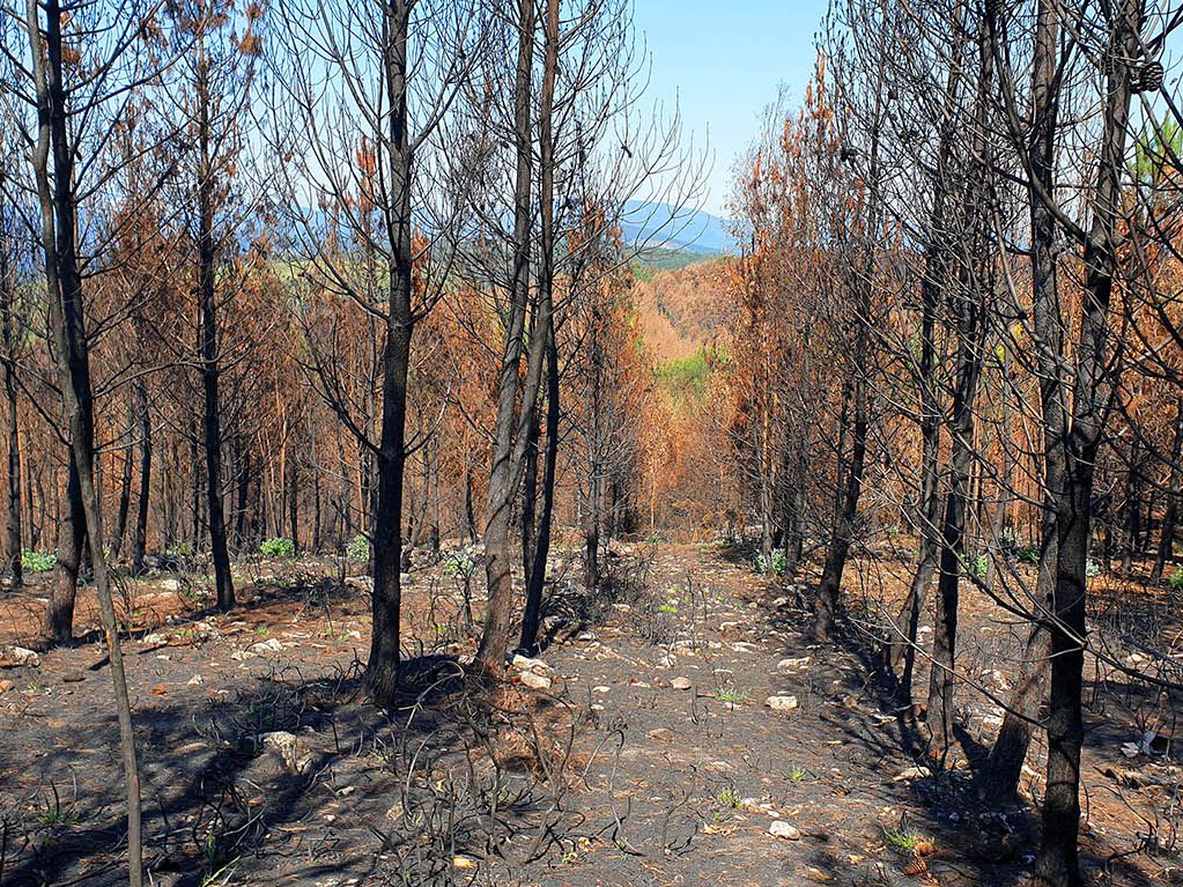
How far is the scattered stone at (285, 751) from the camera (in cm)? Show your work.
Edges: (268, 732), (309, 769)
Physical size ~ 36.8 cm
Size in pixels = sqrt((309 - 268)**2 + (769 - 732)**2) = 55 px
Focal length ~ 920 px
Distance = focal length * physical size / size in pixels = 920 * 36.8 / 55 = 615.6 cm
